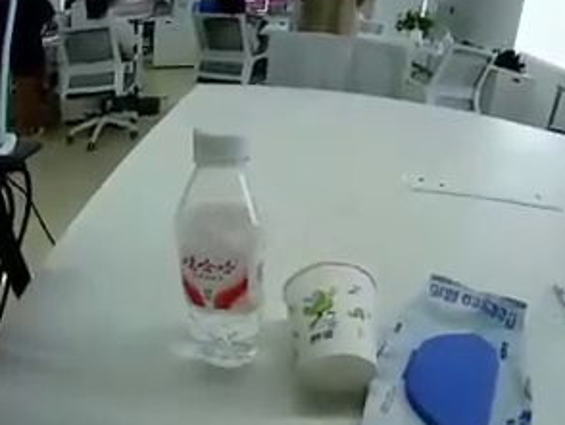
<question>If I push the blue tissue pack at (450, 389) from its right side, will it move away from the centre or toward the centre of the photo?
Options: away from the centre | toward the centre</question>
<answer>toward the centre</answer>
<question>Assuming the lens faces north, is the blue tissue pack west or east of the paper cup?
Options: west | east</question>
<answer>east</answer>
